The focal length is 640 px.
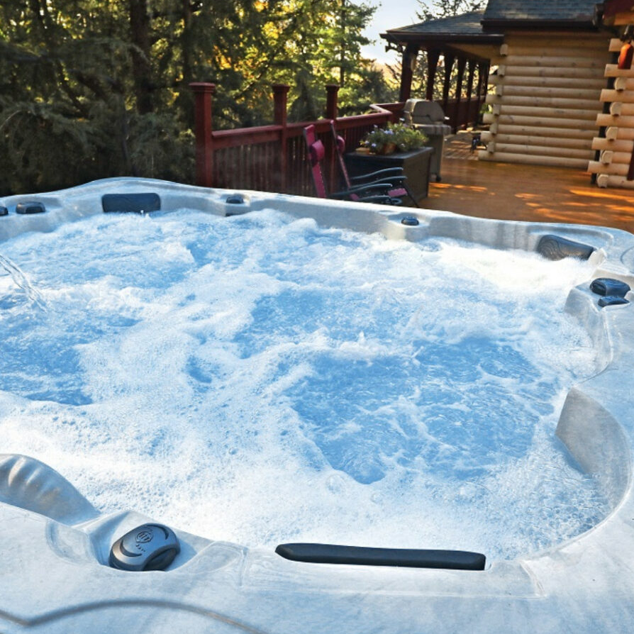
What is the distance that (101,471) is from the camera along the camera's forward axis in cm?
169

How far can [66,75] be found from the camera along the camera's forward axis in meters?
6.40

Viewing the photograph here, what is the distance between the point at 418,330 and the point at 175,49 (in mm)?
5776

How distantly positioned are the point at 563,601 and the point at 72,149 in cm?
596

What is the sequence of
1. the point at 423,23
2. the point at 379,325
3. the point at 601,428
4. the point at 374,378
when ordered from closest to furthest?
1. the point at 601,428
2. the point at 374,378
3. the point at 379,325
4. the point at 423,23

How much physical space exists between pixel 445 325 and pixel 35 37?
5.84 metres

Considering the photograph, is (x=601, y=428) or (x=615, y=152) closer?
(x=601, y=428)

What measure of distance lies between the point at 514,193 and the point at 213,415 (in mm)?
5729

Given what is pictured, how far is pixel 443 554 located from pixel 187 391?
125 centimetres

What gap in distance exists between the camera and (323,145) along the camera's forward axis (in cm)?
605

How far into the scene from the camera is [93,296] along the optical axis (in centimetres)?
302

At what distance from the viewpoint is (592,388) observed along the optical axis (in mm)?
1744

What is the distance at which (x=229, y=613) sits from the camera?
3.15ft

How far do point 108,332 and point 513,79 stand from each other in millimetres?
8109

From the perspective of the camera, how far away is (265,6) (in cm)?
763

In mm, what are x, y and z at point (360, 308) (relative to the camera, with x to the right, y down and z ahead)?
(202, -38, 2968)

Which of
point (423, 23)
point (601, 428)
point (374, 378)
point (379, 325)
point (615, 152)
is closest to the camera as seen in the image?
point (601, 428)

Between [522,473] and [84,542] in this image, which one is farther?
[522,473]

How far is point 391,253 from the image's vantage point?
3.66 meters

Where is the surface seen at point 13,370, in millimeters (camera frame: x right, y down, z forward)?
(-1100, 194, 2306)

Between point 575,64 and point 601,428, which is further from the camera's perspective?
point 575,64

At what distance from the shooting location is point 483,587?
41.9 inches

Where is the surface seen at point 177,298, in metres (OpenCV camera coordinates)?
(-0.67, -0.09, 3.08)
